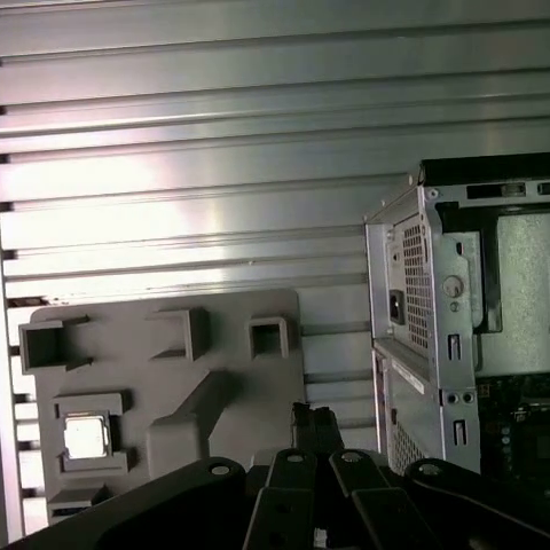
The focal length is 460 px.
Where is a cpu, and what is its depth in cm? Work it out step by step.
Location: (85, 438)
Edges: (85, 412), (87, 458)
Apparent span = sqrt((87 - 85)^2 + (458 - 412)^2) = 46 px
True span: about 3.6 cm
Distance from the camera = focal length * true span / apparent span = 460 * 3.6 / 46 = 36.0 cm
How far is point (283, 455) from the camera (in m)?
0.115
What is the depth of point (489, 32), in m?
0.364
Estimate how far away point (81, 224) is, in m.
0.372
